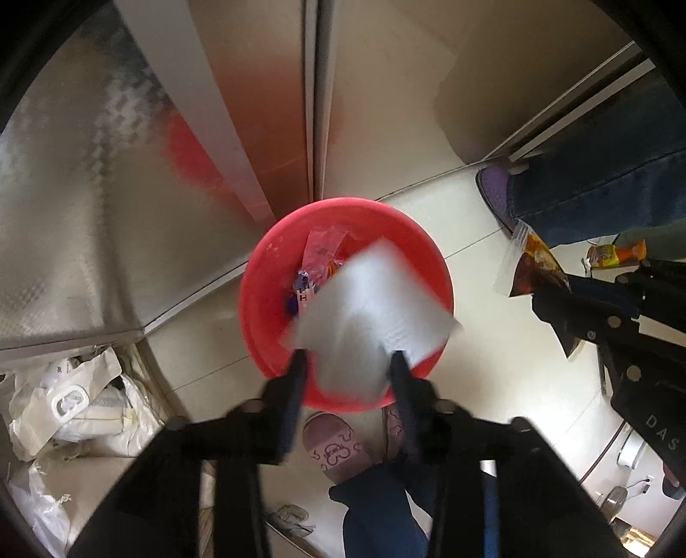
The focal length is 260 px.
Operator: Relative to the camera, is the pale tiled floor @ (493, 344) farther off than the spot @ (322, 249)?
Robot: Yes
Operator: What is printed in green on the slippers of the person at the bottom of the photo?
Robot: The markings on those slippers are not green; they are a dark reddish or purple colour.
Operator: The red bin @ (262, 301) is how far from the camera?
Robot: Approx. 27.3 cm
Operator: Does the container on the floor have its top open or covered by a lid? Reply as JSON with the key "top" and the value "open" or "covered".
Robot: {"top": "open"}
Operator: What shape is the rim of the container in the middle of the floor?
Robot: Its rim is round.
Operator: Give me the direct distance from the point at (425, 80) to the pale tiled floor @ (493, 344).
Robot: Approx. 52.9 cm
Operator: Report the point-to-point distance between the pink slipper @ (335, 447) and the spot @ (322, 249).
Robot: Approx. 36.7 cm
